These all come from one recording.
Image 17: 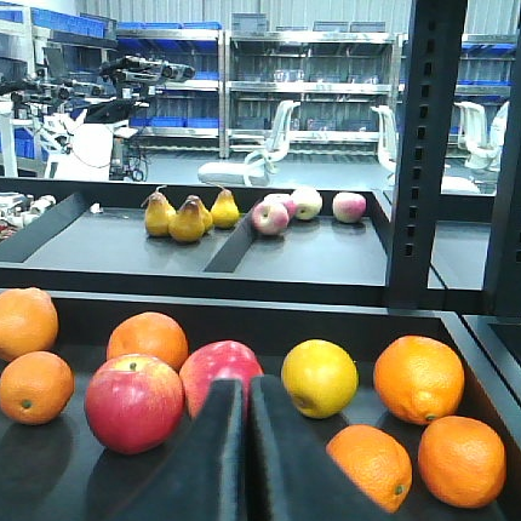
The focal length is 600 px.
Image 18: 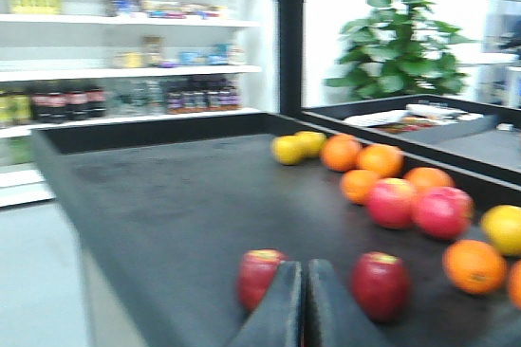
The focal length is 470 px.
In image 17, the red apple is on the left.
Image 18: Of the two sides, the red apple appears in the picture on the right.
